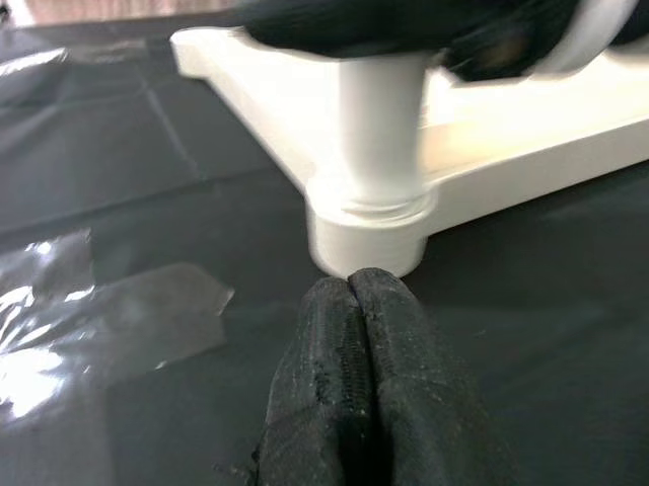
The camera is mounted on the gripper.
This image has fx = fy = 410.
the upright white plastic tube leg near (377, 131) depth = 143 millimeters.
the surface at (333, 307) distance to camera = 77 millimeters.
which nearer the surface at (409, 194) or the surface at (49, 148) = The surface at (409, 194).
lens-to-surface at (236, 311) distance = 174 millimeters.
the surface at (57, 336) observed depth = 161 millimeters.
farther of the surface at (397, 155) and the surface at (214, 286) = The surface at (214, 286).
